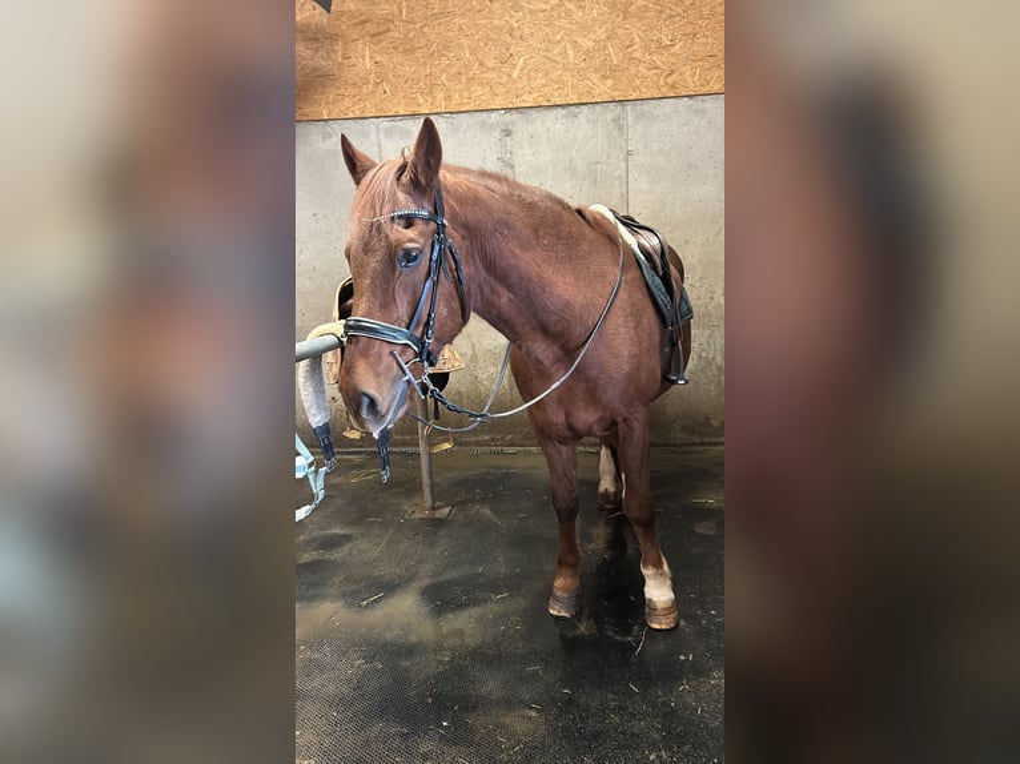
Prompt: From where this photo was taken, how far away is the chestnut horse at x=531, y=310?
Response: Approximately 216.8 cm.

